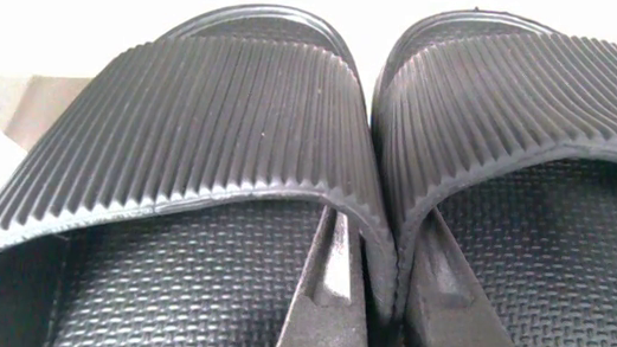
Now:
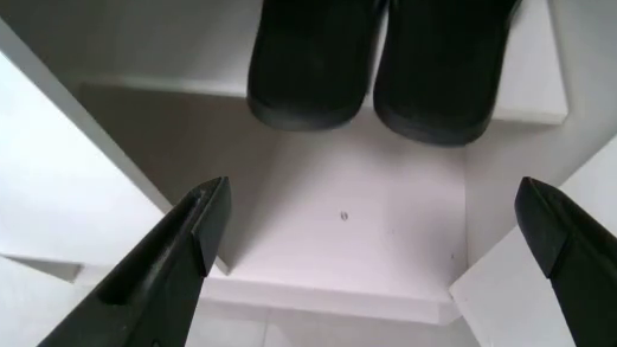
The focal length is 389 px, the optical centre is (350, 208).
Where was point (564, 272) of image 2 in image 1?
on the gripper
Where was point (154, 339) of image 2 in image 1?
on the gripper
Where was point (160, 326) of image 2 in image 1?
on the gripper
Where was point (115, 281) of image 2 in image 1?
on the gripper
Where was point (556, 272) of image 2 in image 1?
on the gripper
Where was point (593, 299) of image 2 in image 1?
on the gripper
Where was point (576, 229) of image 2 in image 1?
on the gripper
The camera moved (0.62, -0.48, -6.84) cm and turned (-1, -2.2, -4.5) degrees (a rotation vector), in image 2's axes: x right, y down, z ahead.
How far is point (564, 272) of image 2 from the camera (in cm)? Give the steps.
Same point in image 1: it moves with the camera, so can't triangulate
Depth by eye ≈ 10.1 cm
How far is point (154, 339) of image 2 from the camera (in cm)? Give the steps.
Same point in image 1: it moves with the camera, so can't triangulate
Depth by eye ≈ 7.7 cm
